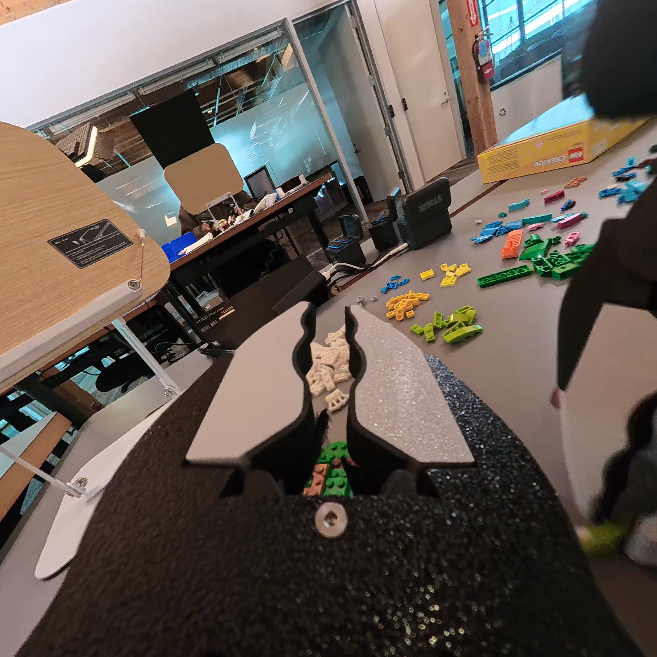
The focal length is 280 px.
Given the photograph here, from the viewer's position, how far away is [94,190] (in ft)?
1.11

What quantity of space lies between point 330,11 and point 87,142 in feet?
13.08

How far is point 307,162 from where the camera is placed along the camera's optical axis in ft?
12.26

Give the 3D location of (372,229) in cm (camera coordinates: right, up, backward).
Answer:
(8.5, 19.1, -53.0)

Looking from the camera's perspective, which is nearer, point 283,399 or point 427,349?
point 283,399

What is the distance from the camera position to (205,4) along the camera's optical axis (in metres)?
2.81

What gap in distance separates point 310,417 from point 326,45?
555.4 cm

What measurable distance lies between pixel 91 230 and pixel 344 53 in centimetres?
510.8

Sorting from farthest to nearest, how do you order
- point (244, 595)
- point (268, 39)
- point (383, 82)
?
point (383, 82) → point (268, 39) → point (244, 595)

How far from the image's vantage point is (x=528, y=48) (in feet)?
13.05

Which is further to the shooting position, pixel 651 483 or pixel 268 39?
pixel 268 39

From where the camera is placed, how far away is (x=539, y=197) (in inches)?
16.44

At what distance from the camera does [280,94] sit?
3404 mm

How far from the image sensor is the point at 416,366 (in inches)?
3.53

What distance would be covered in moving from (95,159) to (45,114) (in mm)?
2521

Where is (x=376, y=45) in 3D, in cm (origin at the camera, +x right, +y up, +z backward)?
(61.9, 366.9, -357.2)

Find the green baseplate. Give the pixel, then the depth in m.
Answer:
[332,473], 0.189 m

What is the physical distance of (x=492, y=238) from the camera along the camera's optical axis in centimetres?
37.8
